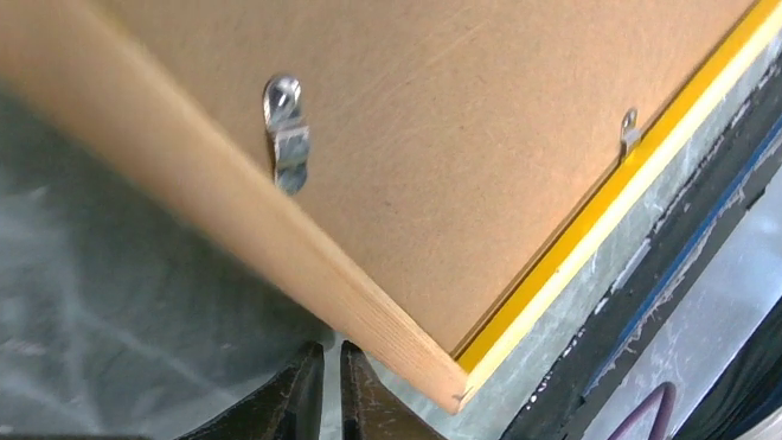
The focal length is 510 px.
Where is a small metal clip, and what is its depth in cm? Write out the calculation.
Location: (287, 129)
Edge pixels: (278, 76), (298, 189)
Span in pixels = sqrt((298 - 278)**2 + (189 - 76)**2) = 115 px
Actual span ~ 2.4 cm
Distance from the camera = focal length * actual span / span in pixels = 510 * 2.4 / 115 = 10.6 cm
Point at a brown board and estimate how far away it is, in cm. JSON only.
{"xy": [468, 95], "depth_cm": 13.2}
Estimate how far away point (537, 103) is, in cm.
14.9
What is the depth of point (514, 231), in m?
0.171
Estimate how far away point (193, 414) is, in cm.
13.6
